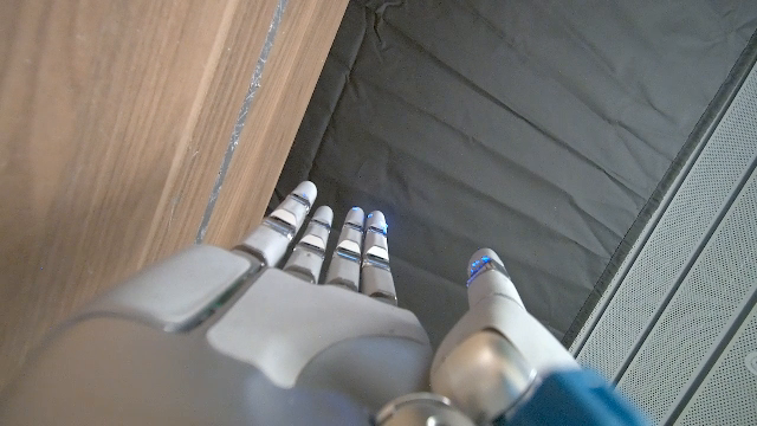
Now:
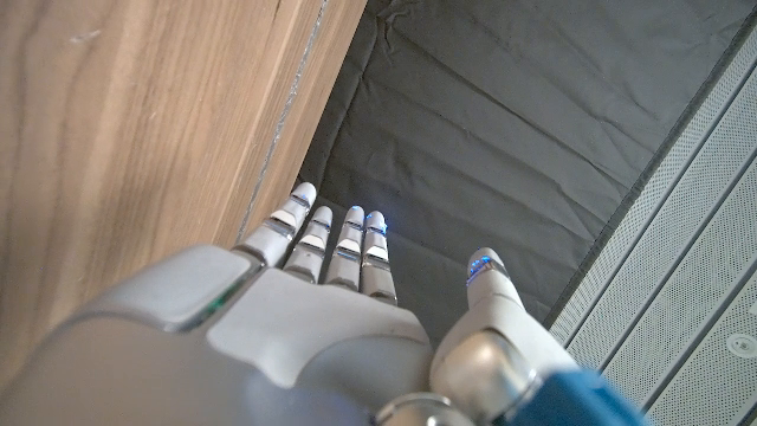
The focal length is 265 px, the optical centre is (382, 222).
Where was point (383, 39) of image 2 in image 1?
[373, 33]
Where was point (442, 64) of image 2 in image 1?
[441, 62]
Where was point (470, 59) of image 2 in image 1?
[471, 57]
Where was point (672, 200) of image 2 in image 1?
[674, 209]
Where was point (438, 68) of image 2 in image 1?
[436, 66]
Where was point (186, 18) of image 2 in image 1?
out of view
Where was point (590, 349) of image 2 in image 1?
[602, 367]
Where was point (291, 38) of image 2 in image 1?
[244, 1]
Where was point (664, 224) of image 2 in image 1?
[667, 234]
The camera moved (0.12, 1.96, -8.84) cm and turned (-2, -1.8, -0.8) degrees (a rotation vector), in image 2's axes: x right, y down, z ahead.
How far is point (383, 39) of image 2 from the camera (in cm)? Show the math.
Match in image 1: (373, 33)
Lens distortion: small, but non-square pixels can throw off triangulation
Depth ≈ 59.3 cm
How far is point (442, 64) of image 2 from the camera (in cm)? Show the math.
Match in image 1: (441, 62)
Lens distortion: small, but non-square pixels can throw off triangulation
Depth ≈ 61.2 cm
